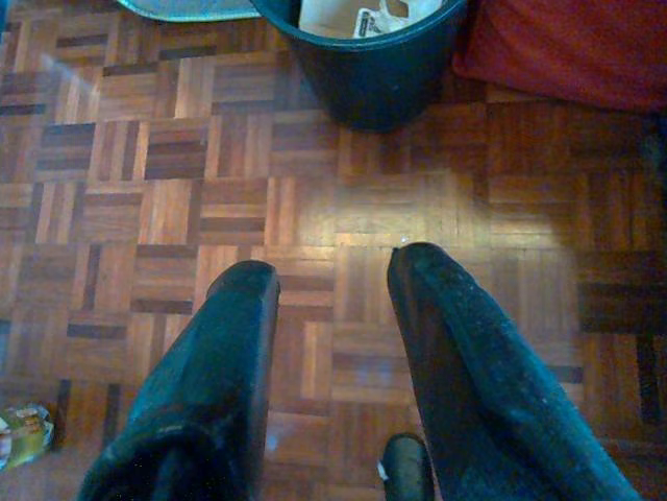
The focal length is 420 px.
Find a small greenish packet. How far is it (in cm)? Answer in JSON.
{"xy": [21, 432], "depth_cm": 70.3}
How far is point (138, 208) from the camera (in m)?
0.810
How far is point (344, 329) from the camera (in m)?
0.706
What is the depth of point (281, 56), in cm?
80.6
